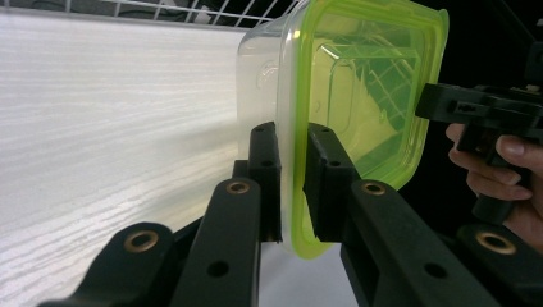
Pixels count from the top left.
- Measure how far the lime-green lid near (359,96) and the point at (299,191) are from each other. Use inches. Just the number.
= 4.6
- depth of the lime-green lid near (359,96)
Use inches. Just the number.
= 7.9
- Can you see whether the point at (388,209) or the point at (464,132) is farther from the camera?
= point at (464,132)
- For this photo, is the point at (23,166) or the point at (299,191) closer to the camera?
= point at (299,191)
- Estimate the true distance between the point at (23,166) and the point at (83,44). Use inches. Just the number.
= 5.4
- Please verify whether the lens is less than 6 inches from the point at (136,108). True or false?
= false
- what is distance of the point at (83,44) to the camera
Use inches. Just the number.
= 11.5
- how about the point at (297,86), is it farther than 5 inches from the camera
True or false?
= false
